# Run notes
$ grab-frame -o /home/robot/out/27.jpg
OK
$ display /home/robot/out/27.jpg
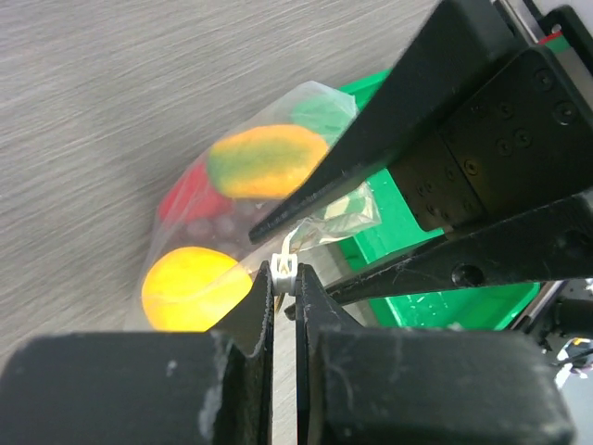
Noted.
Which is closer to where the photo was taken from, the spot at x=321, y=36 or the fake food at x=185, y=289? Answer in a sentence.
Pretty sure it's the fake food at x=185, y=289.

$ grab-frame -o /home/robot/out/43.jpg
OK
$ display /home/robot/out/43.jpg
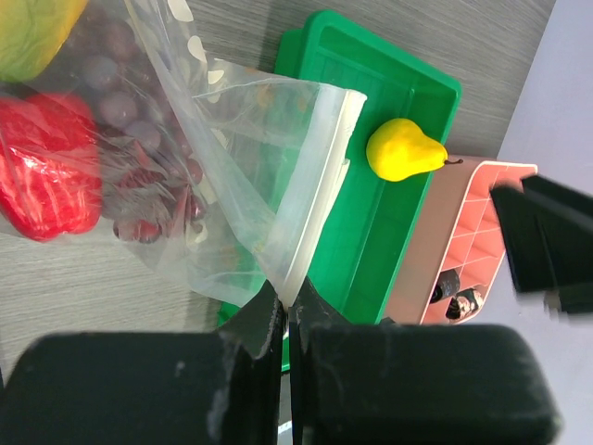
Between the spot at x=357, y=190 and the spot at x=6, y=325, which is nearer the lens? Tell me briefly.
Going with the spot at x=6, y=325.

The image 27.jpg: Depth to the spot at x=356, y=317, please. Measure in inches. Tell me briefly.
18.0 inches.

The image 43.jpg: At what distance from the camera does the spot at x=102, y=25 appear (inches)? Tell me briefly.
9.7 inches.

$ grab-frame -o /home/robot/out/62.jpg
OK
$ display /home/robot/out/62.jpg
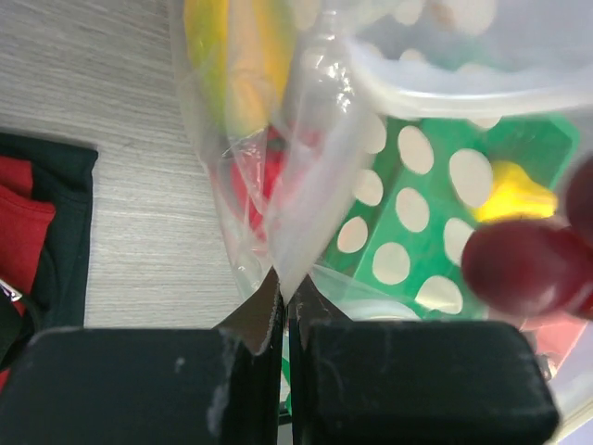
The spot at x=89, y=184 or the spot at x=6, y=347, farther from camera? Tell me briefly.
The spot at x=89, y=184.

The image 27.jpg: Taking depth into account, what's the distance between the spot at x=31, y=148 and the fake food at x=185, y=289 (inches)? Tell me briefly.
9.4 inches

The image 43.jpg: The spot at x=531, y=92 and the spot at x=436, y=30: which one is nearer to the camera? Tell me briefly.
Should be the spot at x=436, y=30.

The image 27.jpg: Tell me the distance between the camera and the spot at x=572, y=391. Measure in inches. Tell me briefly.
Depth: 23.8 inches.

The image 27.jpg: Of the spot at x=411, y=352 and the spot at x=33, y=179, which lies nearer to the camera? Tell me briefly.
The spot at x=411, y=352, I think.

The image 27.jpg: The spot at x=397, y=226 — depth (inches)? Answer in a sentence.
It's 19.7 inches away.

